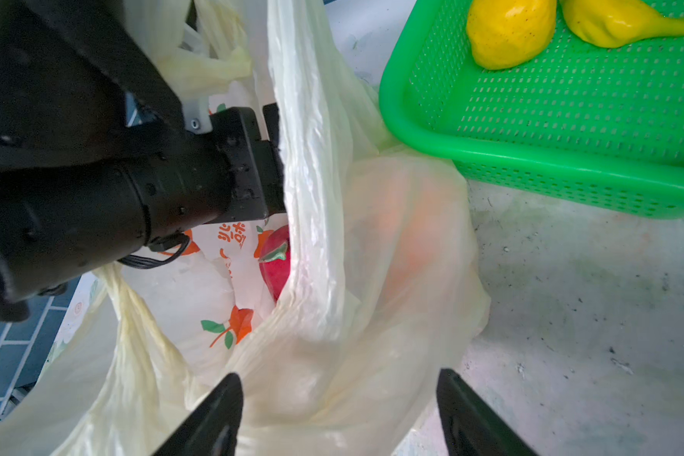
Please indicate whether the yellow fruit @ (507, 29) is to the right or left of the gripper jaws in the image. Answer in JSON. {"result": "right"}
would moving the gripper left put more distance between it and the banana @ (619, 21)? Answer in JSON. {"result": true}
